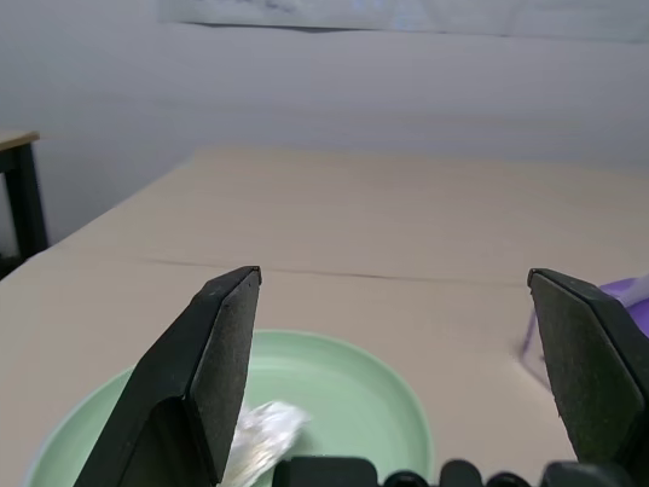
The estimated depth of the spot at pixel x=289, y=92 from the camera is 1.45 metres.
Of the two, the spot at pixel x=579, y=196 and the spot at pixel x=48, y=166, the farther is the spot at pixel x=48, y=166.
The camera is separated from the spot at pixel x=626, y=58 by 1.32 metres.
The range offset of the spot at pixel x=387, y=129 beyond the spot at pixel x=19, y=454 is 1.20 metres.
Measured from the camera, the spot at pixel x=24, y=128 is 1.57 metres away.
